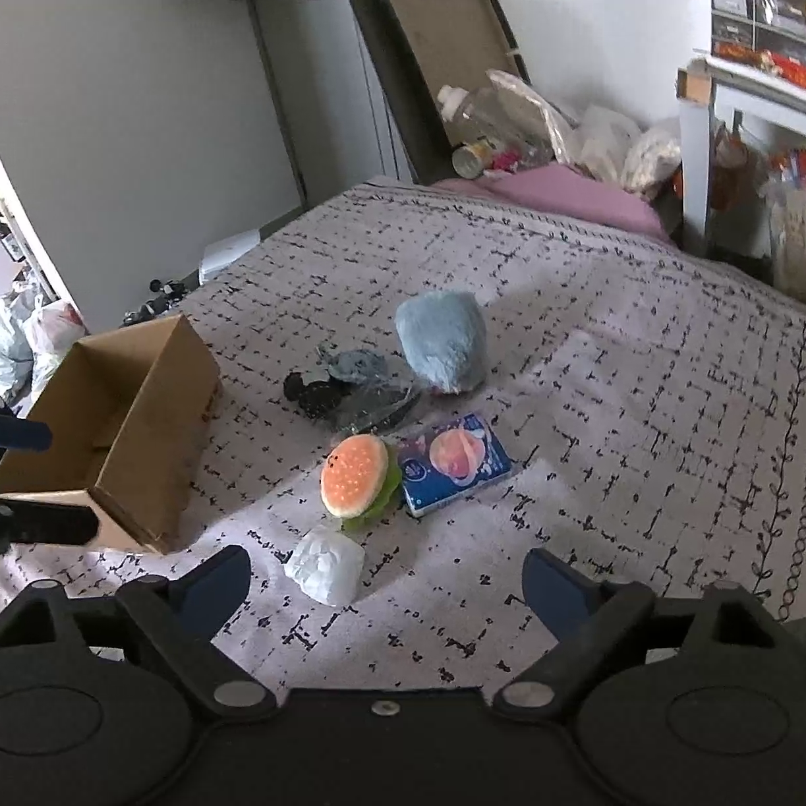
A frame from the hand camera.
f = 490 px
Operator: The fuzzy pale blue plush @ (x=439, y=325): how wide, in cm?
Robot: 6.7
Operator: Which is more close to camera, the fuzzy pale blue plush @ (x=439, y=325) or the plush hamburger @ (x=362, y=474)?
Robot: plush hamburger
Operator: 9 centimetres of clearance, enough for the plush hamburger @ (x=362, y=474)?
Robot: Yes
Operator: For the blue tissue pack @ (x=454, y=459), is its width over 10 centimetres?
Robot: No
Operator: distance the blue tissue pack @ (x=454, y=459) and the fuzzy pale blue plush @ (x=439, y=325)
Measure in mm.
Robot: 109
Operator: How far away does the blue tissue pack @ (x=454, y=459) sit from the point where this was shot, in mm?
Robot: 327
